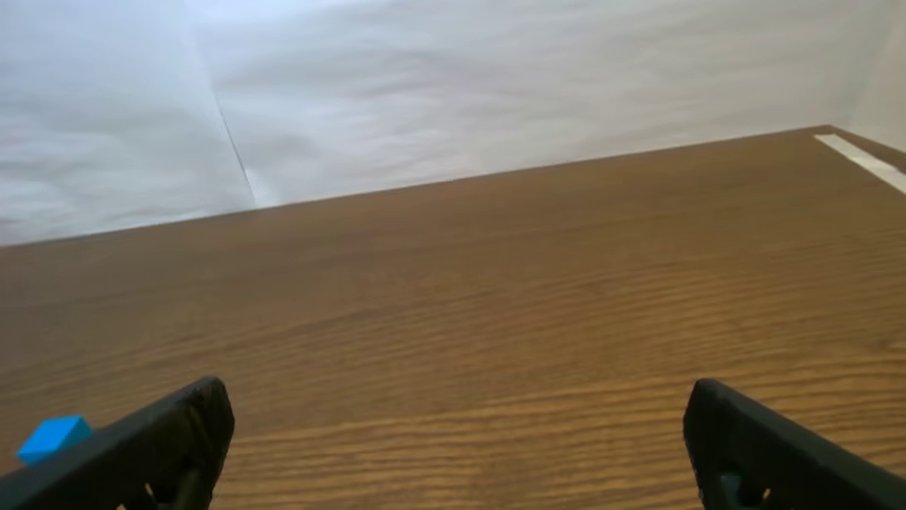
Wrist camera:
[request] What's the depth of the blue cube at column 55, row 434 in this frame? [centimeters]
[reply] 30.3 cm
